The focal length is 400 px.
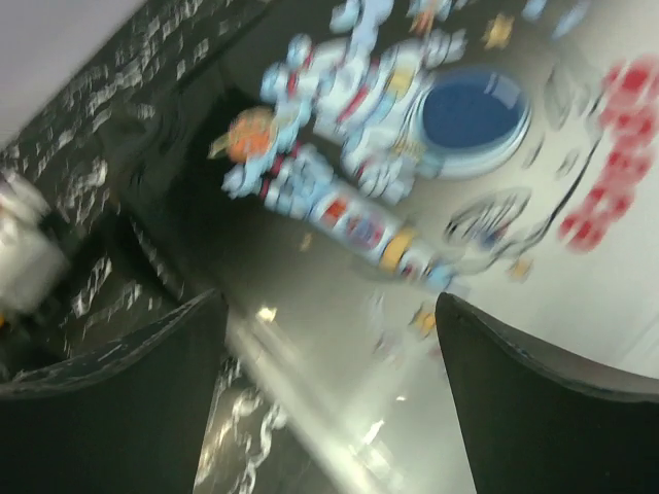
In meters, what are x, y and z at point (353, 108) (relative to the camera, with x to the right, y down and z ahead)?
(0.014, -0.099, 0.280)

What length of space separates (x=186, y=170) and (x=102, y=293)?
1.166 ft

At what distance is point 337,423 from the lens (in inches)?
8.31

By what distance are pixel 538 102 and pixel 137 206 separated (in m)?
0.282

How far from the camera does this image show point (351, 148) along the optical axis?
0.882 feet

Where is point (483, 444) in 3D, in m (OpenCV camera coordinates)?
(0.038, 0.049, 0.102)

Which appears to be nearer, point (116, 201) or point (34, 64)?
point (116, 201)

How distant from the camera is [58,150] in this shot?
68.3 cm

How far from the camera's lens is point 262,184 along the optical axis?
27.6 centimetres

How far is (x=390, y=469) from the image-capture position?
0.198 metres

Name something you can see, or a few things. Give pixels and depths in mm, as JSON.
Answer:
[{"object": "luggage", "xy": [494, 236], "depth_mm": 224}]

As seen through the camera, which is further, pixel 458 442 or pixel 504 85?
pixel 504 85

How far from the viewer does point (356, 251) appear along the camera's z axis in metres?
0.241

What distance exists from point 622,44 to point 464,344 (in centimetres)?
24.4

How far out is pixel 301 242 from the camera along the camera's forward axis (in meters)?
0.253

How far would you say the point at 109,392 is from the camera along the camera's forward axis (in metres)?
0.071

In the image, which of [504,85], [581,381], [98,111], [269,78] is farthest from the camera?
[98,111]

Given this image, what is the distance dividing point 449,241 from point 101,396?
7.67 inches
